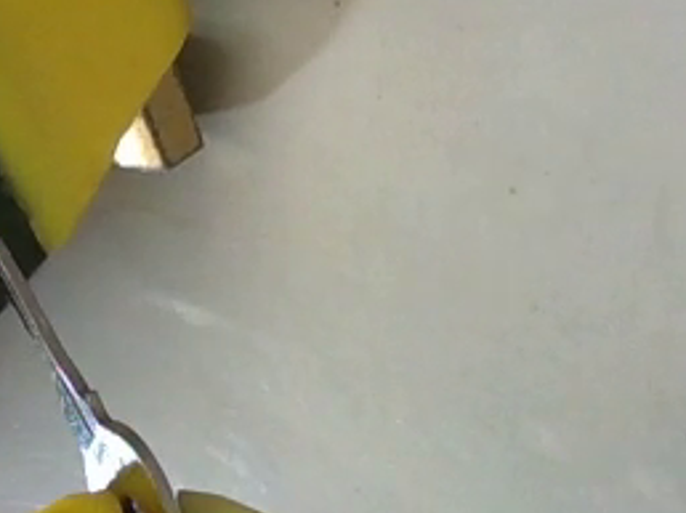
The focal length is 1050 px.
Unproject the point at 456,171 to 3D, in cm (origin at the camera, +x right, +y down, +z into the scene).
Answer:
(1.3, -1.0, 12.5)

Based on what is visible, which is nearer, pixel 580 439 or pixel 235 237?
pixel 580 439

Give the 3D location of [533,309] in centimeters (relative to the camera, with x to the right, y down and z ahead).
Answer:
(2.0, 0.6, 12.0)

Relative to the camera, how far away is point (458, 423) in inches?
5.04

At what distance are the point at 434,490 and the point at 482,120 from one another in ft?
0.14

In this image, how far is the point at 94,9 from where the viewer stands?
0.12m

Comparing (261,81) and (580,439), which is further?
(261,81)

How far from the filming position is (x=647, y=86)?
109 mm

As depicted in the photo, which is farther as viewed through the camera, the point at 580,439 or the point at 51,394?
the point at 51,394

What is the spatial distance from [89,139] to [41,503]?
9.9cm

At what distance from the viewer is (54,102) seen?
0.374 feet

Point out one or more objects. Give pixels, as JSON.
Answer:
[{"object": "key", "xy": [59, 357]}]

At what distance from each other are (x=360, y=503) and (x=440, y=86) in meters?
0.05

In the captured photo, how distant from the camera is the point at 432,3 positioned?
0.407ft

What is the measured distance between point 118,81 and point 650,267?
0.205 feet

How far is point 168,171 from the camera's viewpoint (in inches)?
6.26

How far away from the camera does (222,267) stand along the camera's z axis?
0.502 ft

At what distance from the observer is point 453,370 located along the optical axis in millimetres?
127
